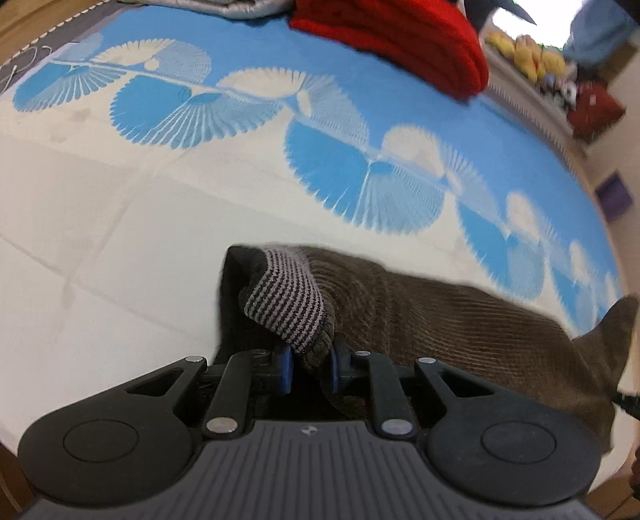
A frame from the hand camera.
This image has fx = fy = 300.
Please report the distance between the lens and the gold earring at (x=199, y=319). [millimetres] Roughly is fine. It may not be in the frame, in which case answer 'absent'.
absent
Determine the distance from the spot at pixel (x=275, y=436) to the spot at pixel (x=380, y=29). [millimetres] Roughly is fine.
836 mm
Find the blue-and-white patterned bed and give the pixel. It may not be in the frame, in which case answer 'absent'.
(x=119, y=223)
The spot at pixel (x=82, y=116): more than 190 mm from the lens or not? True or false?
True
